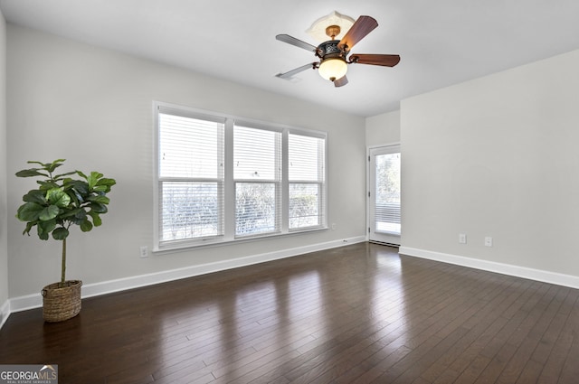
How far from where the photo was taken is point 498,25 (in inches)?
106

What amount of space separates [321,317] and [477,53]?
351cm

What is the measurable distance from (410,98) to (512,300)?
3.42 metres

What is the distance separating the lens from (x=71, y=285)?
8.60ft

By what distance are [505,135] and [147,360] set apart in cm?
482

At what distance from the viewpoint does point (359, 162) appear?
5.98 m

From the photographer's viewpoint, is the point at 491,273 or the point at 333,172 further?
the point at 333,172

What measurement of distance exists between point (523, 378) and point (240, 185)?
11.7 ft

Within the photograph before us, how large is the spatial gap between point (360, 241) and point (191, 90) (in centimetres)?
445

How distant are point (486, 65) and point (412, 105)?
1.32m

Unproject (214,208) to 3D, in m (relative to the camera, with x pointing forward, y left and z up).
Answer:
(3.93, 1.08, -0.23)

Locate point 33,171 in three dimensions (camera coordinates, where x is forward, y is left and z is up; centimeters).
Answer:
(237, 222, 18)

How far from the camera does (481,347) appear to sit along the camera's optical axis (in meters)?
2.04

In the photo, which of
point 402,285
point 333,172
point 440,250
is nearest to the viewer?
point 402,285

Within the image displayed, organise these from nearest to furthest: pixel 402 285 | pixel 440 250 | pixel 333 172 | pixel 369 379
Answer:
pixel 369 379, pixel 402 285, pixel 440 250, pixel 333 172

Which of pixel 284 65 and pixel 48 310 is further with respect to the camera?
pixel 284 65

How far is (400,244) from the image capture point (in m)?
5.18

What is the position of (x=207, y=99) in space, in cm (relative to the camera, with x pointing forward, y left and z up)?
(385, 116, 131)

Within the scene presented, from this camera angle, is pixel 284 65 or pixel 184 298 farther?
pixel 284 65

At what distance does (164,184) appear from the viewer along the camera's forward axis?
351 centimetres

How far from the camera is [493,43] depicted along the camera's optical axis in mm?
3039

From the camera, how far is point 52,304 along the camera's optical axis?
2418 mm

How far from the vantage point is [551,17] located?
2584 mm
